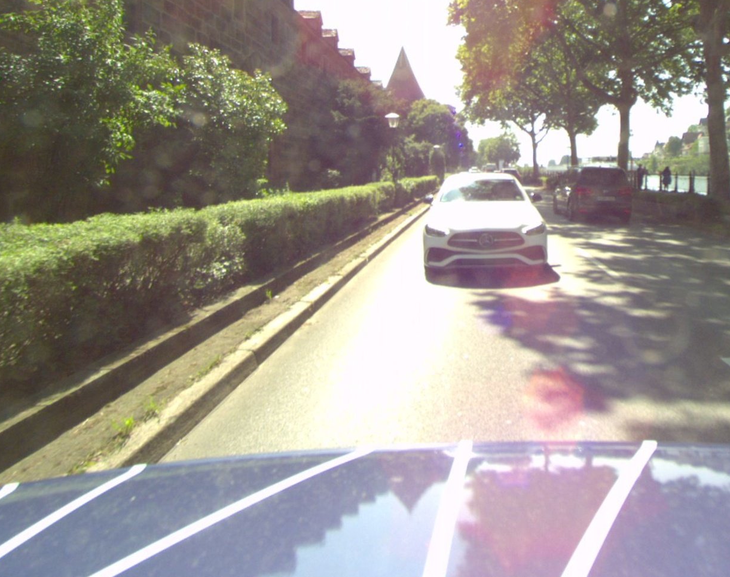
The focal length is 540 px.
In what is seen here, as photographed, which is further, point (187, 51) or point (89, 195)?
point (187, 51)

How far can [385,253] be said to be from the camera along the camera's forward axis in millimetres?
10954

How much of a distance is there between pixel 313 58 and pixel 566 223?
718 inches

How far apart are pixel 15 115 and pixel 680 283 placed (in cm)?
912

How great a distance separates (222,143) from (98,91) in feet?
17.3

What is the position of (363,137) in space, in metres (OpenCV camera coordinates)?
(0.01, -8.12, 29.17)

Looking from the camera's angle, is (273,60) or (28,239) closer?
(28,239)

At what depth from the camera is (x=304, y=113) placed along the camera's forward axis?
2655 cm

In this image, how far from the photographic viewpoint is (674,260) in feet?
29.2

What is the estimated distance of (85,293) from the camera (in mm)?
4009

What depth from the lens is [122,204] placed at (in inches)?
538

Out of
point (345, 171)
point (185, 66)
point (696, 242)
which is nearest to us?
point (696, 242)

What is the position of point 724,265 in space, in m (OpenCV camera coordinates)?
(6.09, -0.29, 8.41)

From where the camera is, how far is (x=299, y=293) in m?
7.24

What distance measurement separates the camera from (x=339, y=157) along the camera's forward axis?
97.5ft

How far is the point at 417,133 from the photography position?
227 feet

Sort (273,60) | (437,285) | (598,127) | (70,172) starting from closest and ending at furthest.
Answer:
(437,285) < (70,172) < (273,60) < (598,127)

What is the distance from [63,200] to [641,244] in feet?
34.6

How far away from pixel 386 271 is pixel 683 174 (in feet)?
89.8

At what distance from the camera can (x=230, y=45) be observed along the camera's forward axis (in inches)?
721

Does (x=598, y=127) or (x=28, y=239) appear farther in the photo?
(x=598, y=127)

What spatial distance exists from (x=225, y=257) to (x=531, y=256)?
4159 millimetres

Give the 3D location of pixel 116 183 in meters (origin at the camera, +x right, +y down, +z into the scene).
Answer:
(-5.45, -2.47, 13.36)
